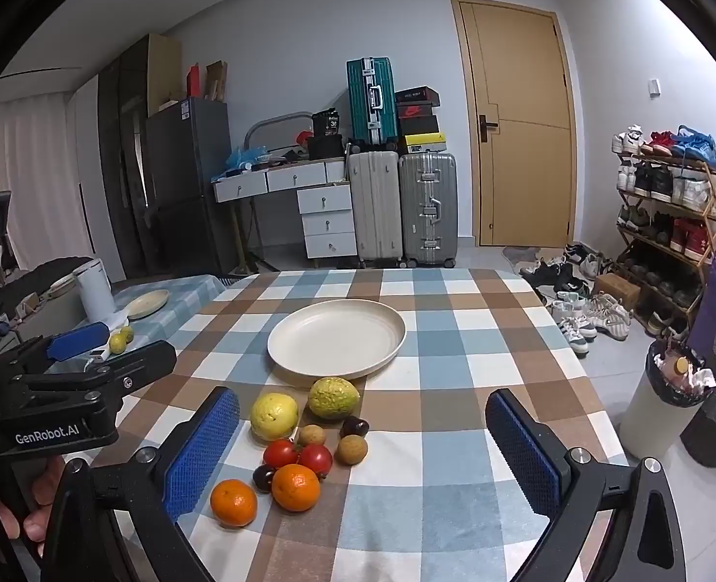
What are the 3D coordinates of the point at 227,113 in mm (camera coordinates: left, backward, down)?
(1111, -2060, -1539)

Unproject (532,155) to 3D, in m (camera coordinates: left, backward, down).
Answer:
(-1.387, -1.921, -1.108)

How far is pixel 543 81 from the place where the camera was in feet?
5.30

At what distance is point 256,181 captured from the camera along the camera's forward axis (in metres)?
1.82

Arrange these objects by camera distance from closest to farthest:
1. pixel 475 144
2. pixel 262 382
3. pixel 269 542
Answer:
1. pixel 269 542
2. pixel 262 382
3. pixel 475 144

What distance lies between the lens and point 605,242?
169.2 centimetres

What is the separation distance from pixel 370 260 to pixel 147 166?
6.661 ft

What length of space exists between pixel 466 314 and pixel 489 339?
0.08 metres

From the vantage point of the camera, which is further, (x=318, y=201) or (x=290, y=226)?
(x=290, y=226)

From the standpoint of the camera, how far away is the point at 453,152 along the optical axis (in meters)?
2.04

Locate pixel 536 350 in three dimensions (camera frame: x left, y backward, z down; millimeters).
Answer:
(-254, -365, 81)

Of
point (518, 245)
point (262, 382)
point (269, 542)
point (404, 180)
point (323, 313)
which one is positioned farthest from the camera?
point (518, 245)

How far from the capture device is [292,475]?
0.652 ft

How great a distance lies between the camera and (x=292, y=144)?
2.13 metres

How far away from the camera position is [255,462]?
250 millimetres

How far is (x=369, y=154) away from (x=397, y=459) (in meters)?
1.74

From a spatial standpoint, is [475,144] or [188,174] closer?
[188,174]

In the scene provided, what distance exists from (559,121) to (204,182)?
2.81m

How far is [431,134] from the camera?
168.4 cm

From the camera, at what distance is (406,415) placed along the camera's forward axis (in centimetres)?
29.7

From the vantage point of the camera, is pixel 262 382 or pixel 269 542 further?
pixel 262 382

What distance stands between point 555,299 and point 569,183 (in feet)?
4.50

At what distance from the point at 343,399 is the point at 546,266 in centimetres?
167.7
